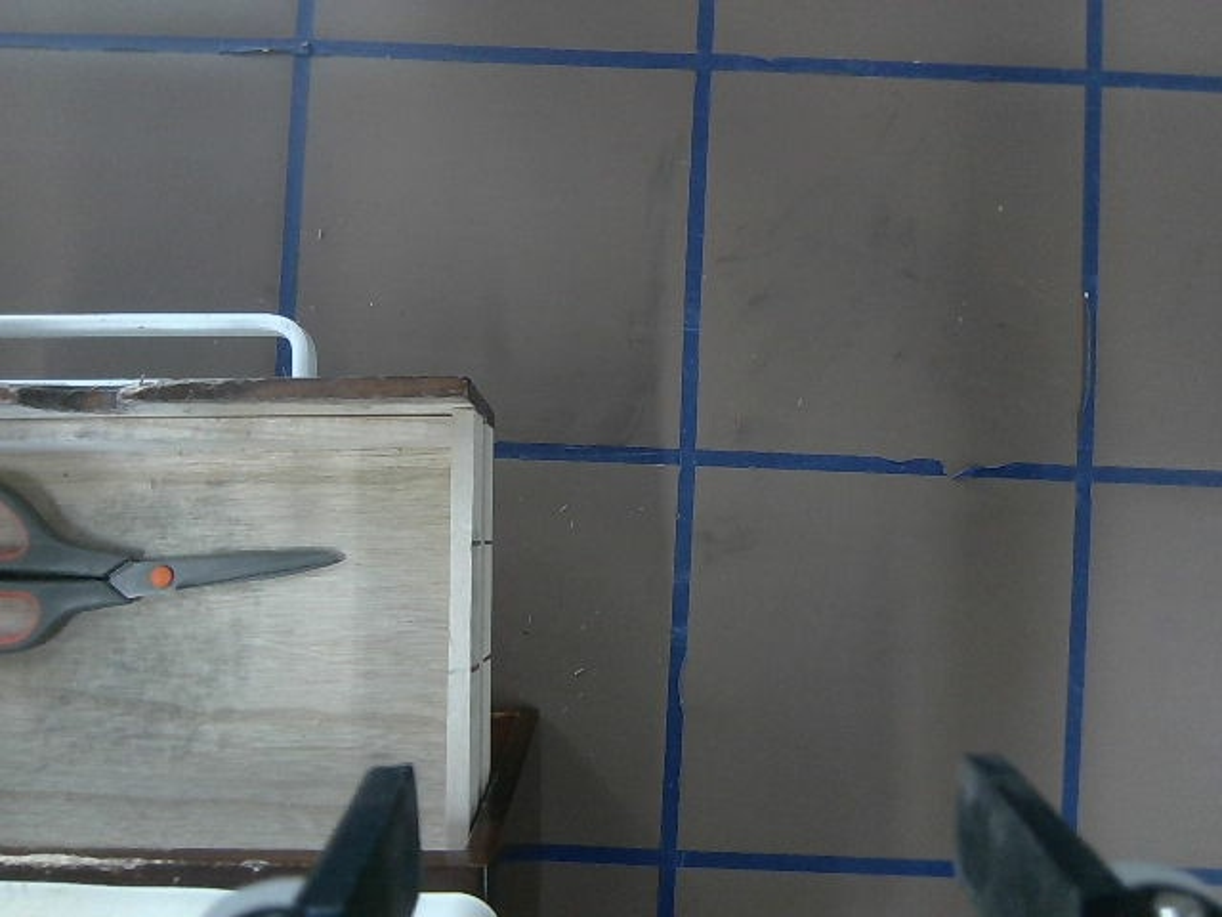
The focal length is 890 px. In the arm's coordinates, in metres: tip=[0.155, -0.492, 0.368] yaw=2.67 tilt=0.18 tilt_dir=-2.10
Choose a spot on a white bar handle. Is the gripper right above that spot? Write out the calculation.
White bar handle: pixel (96, 323)
Spot straight below the gripper: (637, 606)
Offset right in the image ~ -0.241 m
Offset up in the image ~ 0.144 m
Image right, in the arm's axes = (cos(yaw), sin(yaw)) = (cos(2.67), sin(2.67)) = (-0.891, 0.454)
Image up, in the arm's axes = (-sin(yaw), cos(yaw)) = (-0.454, -0.891)
Move = offset right * image right + offset up * image up = -0.241 * (-0.891, 0.454) + 0.144 * (-0.454, -0.891) = (0.149, -0.238) m
New position = tip + move = (0.155, -0.492) + (0.149, -0.238) = (0.304, -0.730) m
Length of the move = sqrt(0.149**2 + (-0.238)**2) = 0.281 m
Lined up (within 0.02 m)? 0.281 >= 0.02, so no
